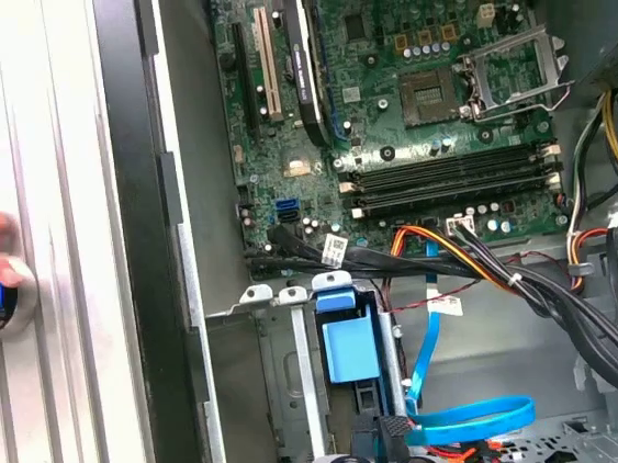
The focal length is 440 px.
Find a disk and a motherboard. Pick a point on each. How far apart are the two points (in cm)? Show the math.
Disk: at (351, 351), depth ≈ 18.9 cm
Motherboard: at (417, 122), depth ≈ 33.1 cm
Gap in the image plane ≈ 15.6 cm
Depth gap = 33.1 - 18.9 = 14.2 cm
Straight-line distance = √(gap in the image plane² + depth gap²) = √(15.6² + 14.2²) = 21.1 cm
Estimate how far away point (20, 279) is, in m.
0.356
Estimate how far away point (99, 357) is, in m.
0.363
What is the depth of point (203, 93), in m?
0.296
